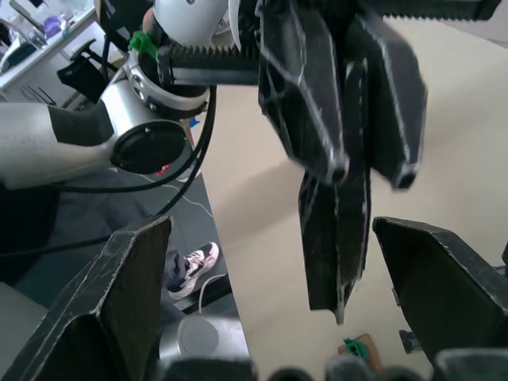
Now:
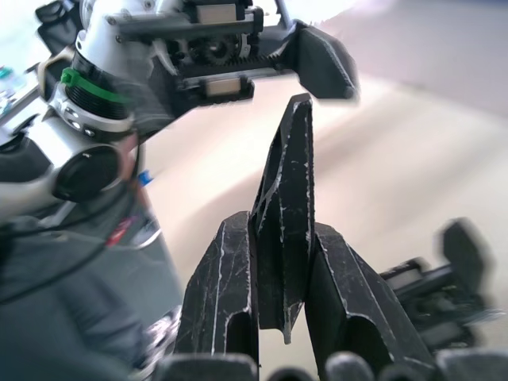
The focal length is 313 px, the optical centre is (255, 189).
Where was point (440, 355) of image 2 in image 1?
on the gripper
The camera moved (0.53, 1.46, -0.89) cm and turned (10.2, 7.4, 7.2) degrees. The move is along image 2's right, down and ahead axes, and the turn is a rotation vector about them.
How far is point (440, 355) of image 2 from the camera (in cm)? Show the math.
Match in image 1: it moves with the camera, so can't triangulate
Depth: about 5.0 cm
